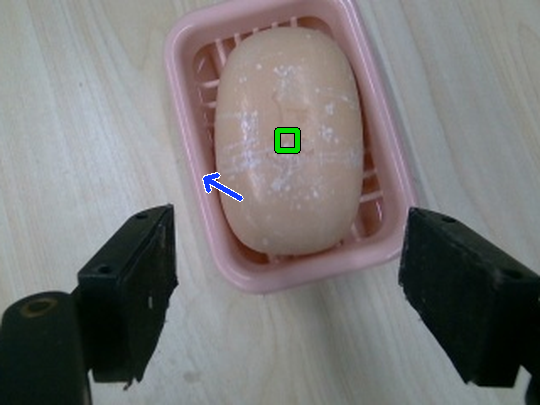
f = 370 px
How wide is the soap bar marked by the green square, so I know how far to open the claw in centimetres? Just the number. 5.7
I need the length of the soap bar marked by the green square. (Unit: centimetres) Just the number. 9.1
